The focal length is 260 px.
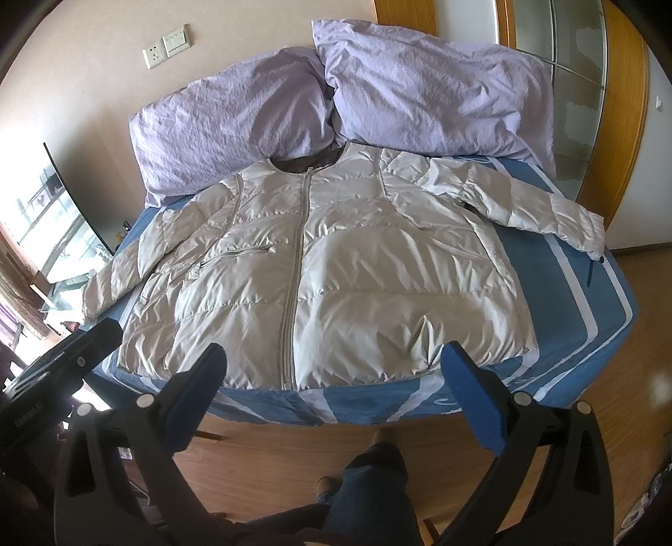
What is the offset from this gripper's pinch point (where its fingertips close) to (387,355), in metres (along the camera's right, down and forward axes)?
(0.046, 0.036, 0.089)

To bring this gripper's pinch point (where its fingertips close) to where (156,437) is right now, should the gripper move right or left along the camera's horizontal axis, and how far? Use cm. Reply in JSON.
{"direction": "left", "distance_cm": 5.0}

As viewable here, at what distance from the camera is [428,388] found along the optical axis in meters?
0.255

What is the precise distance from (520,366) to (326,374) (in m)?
0.223

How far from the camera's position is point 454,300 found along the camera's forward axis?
25.6cm

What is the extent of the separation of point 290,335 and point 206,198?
0.438 m

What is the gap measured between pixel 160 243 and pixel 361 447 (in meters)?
0.884

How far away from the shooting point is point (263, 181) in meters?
0.514

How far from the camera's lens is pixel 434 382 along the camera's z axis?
242 mm

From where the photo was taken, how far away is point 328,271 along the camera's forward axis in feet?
0.916

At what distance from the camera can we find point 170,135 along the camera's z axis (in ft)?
1.660

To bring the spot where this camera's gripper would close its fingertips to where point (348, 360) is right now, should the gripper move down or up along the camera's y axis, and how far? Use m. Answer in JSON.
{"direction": "down", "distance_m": 0.039}

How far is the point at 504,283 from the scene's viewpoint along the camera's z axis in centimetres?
25.2

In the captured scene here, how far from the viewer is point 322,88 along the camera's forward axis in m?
0.528

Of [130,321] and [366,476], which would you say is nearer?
[130,321]

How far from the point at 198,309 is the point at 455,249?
13.09 inches

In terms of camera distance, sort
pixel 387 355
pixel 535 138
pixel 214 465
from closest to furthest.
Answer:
pixel 387 355 < pixel 535 138 < pixel 214 465

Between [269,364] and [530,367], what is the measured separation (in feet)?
1.001

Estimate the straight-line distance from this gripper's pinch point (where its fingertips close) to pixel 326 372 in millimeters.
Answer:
100

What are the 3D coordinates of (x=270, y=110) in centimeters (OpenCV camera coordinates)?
(-15.0, -38.4, 50.0)

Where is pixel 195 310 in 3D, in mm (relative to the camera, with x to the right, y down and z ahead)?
(-178, 46, 295)

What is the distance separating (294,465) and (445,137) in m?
1.127

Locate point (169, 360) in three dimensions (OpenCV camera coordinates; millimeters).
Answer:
(-189, 99, 239)

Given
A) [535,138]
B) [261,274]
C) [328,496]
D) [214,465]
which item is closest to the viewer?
[261,274]

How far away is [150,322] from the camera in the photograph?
12.06 inches

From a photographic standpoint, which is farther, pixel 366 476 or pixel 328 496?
pixel 328 496

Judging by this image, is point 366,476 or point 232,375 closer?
point 232,375
